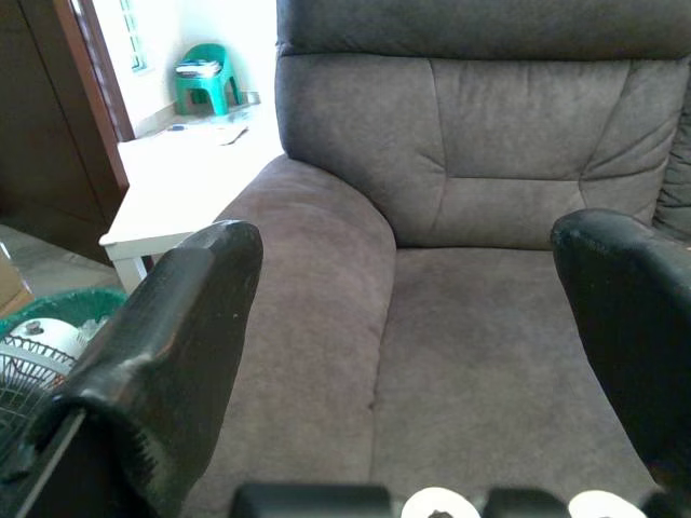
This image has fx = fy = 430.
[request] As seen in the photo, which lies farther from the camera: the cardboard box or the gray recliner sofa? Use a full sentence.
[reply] Of the cardboard box and the gray recliner sofa, the one with the larger depth is the cardboard box.
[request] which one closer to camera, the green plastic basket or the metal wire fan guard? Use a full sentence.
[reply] Of the green plastic basket and the metal wire fan guard, the one in front from the camera's view is the metal wire fan guard.
